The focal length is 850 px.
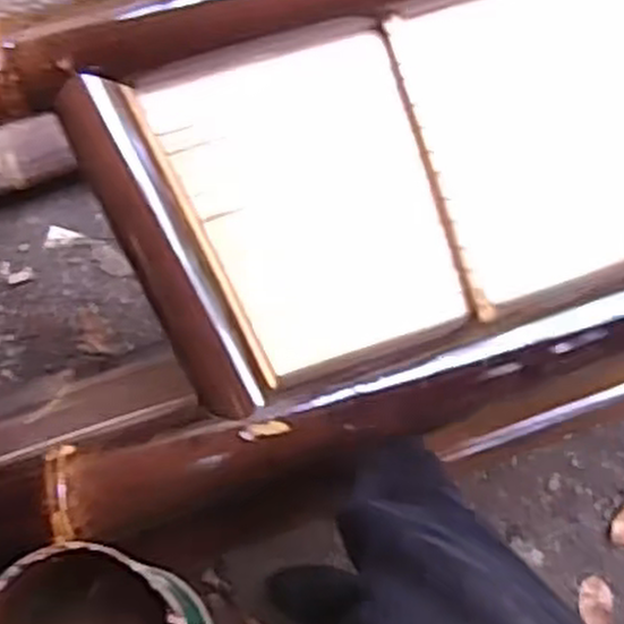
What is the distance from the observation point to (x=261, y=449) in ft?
1.96

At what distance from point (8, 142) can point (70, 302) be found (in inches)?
8.95

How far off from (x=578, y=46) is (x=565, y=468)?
0.75 metres

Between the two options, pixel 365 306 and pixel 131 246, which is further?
pixel 365 306

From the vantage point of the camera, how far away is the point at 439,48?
613 millimetres

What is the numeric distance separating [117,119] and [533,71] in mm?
314

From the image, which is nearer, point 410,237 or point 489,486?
point 410,237

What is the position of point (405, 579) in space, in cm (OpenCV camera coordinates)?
(7.7, 21.1, 70.7)

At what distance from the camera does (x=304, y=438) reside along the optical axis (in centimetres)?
59.4

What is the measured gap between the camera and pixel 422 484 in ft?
2.67

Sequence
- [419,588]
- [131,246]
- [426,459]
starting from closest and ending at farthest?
1. [131,246]
2. [419,588]
3. [426,459]

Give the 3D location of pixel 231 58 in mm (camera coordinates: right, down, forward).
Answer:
(-60, -192, 626)

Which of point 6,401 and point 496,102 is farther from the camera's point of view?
point 6,401

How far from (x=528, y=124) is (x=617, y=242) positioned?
114 mm

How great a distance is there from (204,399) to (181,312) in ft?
0.21

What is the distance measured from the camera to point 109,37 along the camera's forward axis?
56.7 cm

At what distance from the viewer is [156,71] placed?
1.977 feet

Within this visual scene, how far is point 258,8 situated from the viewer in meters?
0.61

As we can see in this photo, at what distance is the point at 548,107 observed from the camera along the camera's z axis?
632 mm

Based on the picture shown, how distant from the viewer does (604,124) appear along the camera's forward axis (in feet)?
2.07

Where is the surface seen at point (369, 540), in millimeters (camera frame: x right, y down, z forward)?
(52, 195, 764)

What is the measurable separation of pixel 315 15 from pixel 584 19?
21.0 centimetres

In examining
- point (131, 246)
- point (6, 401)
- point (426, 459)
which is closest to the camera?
point (131, 246)
